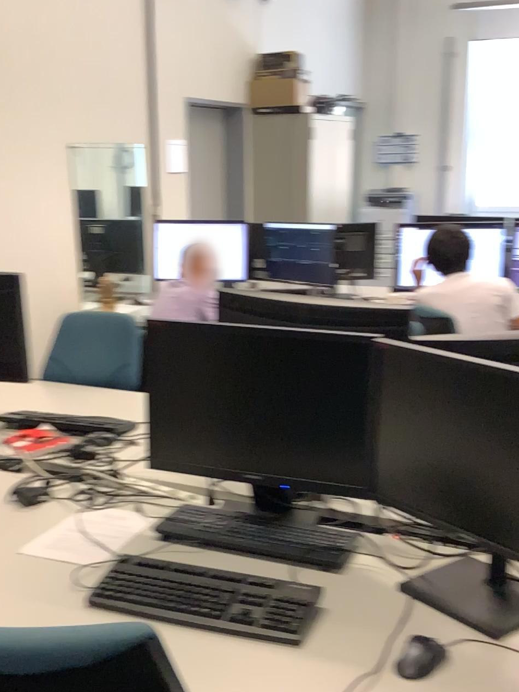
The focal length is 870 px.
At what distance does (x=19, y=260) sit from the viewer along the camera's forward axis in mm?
4496

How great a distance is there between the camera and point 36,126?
14.7 ft

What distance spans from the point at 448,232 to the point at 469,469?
10.4 feet

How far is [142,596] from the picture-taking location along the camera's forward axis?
171 cm

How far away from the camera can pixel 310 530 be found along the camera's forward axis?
2.05 metres

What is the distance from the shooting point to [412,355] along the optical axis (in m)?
1.81

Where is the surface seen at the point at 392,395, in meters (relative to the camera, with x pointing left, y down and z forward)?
(-0.28, 0.11, 1.86)

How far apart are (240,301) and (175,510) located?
591 millimetres

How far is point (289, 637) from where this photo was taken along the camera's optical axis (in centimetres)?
158

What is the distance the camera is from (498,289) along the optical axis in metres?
4.14

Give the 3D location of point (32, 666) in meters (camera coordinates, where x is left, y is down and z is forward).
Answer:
(0.30, 0.42, 1.13)

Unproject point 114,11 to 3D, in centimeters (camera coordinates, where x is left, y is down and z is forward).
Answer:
(83, -189, 507)

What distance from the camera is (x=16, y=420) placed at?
293 centimetres

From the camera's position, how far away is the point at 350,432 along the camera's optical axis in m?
1.95

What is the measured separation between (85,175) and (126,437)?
2.57 metres

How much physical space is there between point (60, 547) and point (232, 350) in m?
0.60
